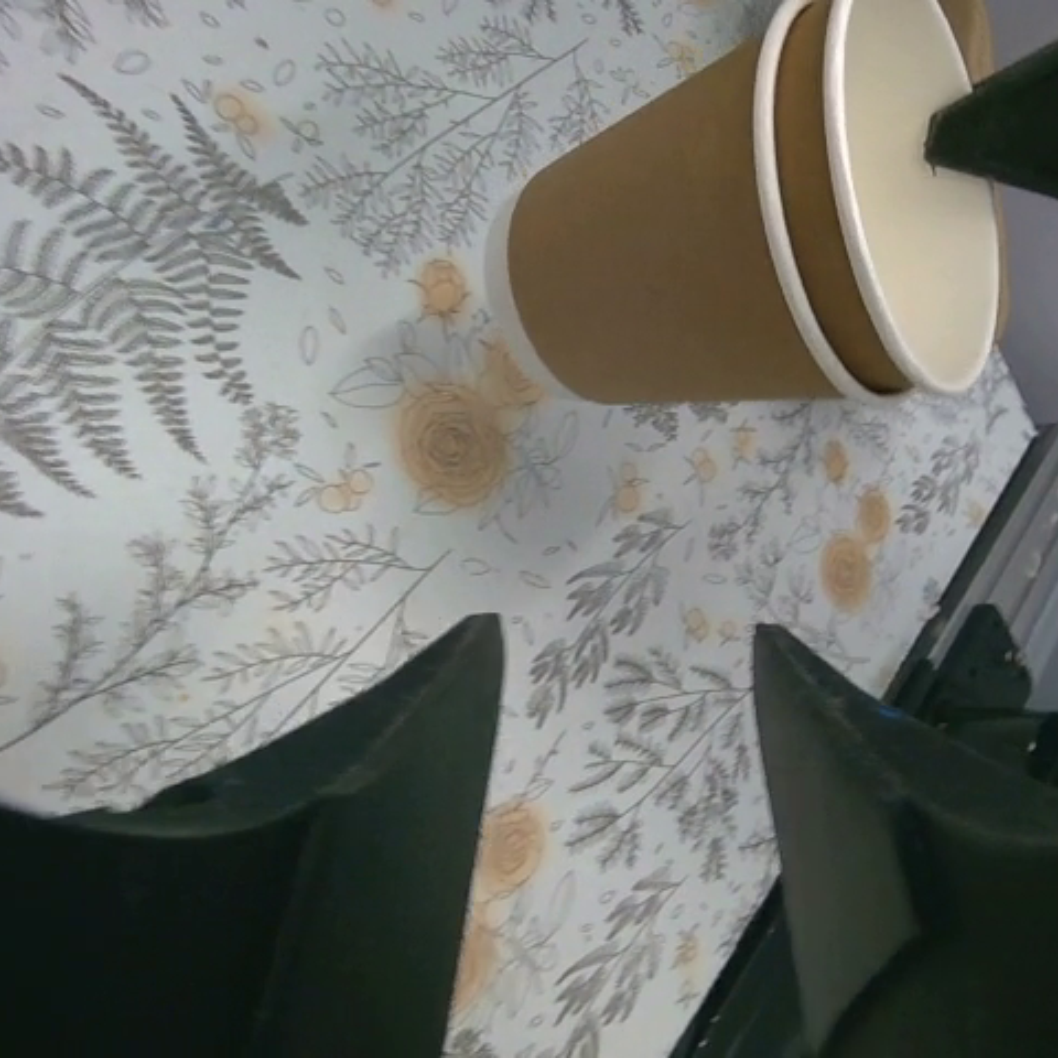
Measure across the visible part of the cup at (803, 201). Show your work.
Actual size ~ 12.1 cm
Edge pixels: (505, 201), (990, 201)
Size in pixels = 990 - 505 = 485 px
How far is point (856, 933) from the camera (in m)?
0.08
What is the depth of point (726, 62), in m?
0.17
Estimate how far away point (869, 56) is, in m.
0.19
